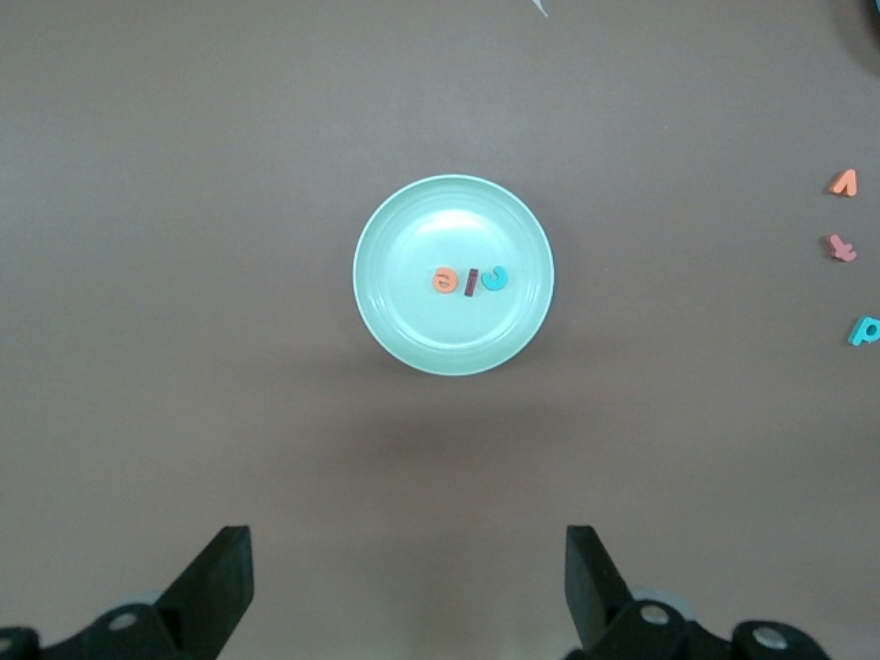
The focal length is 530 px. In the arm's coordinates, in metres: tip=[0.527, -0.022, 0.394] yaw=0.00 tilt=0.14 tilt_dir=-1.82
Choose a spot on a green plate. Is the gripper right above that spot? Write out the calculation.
Green plate: at (454, 345)
Spot straight below the gripper: (446, 311)
Gap right in the image ≈ 0.007 m
Gap up in the image ≈ -0.035 m
Image right, in the arm's axes = (cos(yaw), sin(yaw)) = (cos(0.00), sin(0.00)) = (1.000, 0.000)
Image up, in the arm's axes = (-sin(yaw), cos(yaw)) = (0.000, 1.000)
Move = gap right × image right + gap up × image up = 0.007 × (1.000, 0.000) + (-0.035) × (0.000, 1.000) = (0.007, -0.035) m
New position = tip + move = (0.527, -0.022) + (0.007, -0.035) = (0.534, -0.057) m
Distance to move = √(0.007² + (-0.035)²) = 0.036 m
Lined up (within 0.02 m)? 0.036 ≥ 0.02, so no
